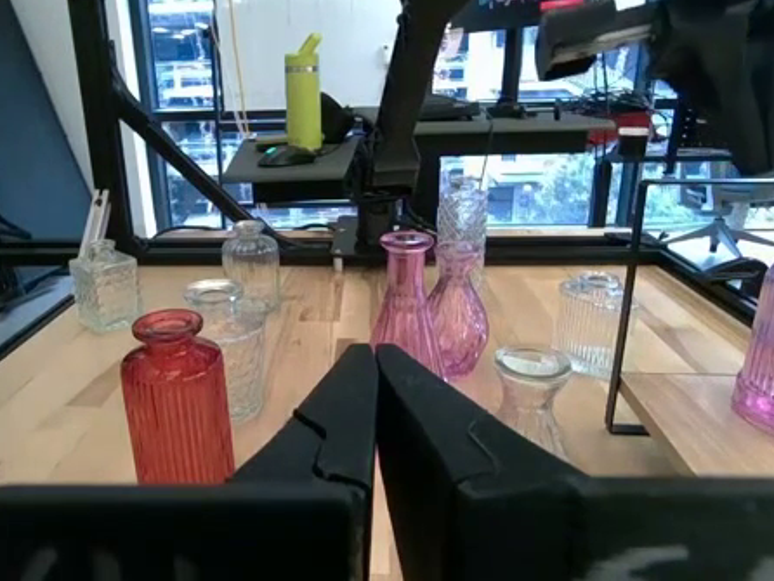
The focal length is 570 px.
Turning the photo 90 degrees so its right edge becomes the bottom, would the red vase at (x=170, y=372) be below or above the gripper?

above

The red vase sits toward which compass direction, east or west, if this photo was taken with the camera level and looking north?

west

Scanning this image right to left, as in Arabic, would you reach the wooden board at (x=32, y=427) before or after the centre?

after

